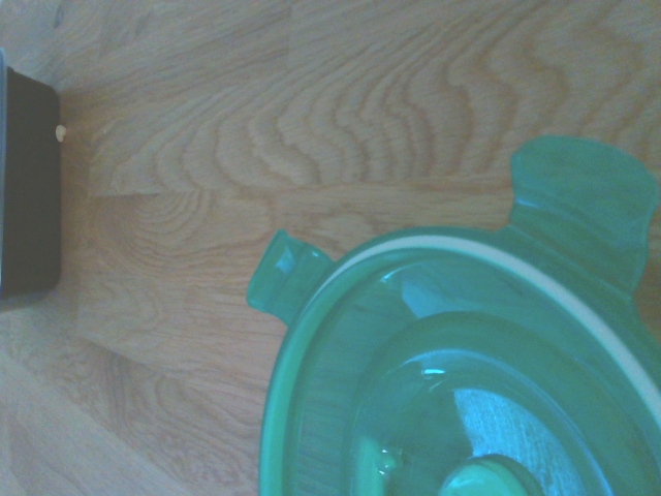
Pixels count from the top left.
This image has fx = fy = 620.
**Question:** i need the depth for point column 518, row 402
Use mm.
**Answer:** About 167 millimeters.

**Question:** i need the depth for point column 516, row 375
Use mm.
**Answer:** About 167 millimeters.

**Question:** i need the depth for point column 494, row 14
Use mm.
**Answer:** About 190 millimeters.

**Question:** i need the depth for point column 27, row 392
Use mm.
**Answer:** About 566 millimeters.

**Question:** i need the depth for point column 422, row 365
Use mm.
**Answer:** About 194 millimeters.

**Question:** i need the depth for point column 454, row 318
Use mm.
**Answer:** About 184 millimeters.

